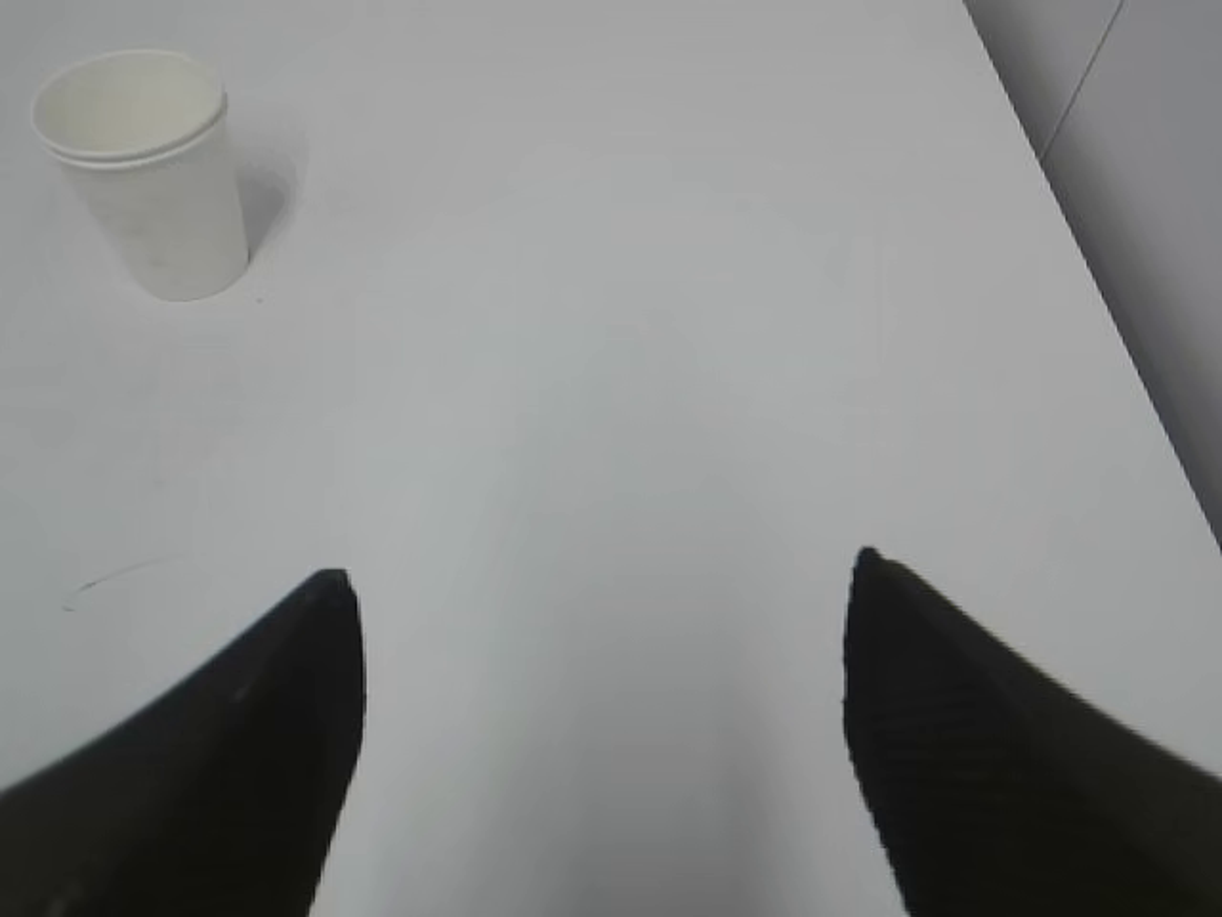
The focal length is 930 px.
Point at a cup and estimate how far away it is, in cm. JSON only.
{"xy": [151, 172], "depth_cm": 36.9}
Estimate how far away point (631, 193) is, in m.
0.50
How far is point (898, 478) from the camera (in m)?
0.40
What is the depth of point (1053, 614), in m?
0.37
